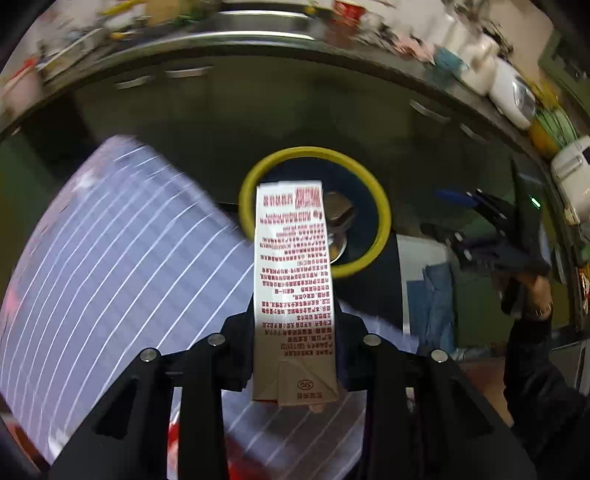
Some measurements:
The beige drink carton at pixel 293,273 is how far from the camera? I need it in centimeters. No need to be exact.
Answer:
~9 cm.
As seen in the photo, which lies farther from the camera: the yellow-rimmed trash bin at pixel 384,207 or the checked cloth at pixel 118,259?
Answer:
The yellow-rimmed trash bin.
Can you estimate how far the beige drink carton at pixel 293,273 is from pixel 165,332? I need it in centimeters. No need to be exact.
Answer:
~18 cm.
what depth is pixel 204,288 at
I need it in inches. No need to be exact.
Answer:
~9 in.
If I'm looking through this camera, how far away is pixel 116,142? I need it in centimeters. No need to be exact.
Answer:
~26 cm.
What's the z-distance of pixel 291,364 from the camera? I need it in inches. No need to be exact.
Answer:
~3 in.
